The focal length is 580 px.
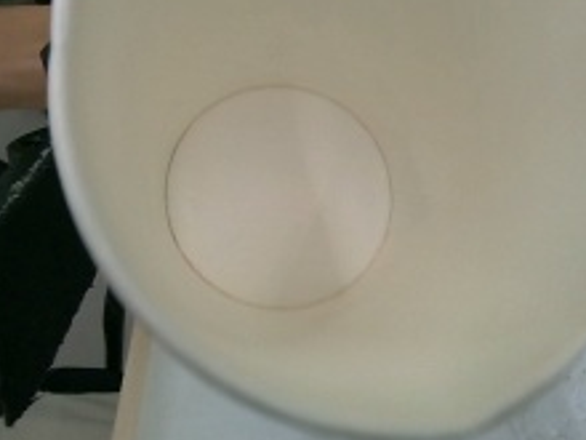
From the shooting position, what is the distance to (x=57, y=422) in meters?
0.409

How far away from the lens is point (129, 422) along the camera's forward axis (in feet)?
0.890

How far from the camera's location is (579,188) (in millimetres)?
76

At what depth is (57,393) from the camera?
48.3 cm

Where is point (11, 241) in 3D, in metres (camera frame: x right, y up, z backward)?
(-0.036, -0.003, -0.074)

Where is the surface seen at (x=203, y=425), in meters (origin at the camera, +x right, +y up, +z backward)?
(-0.040, -0.092, -0.263)

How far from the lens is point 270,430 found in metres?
0.257

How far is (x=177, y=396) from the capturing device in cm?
27.7

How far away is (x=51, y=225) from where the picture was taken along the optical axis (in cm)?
8.3

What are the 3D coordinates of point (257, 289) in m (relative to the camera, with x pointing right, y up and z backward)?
(-0.008, -0.015, -0.126)

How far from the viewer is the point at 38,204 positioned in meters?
0.080

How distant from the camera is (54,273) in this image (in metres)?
0.084
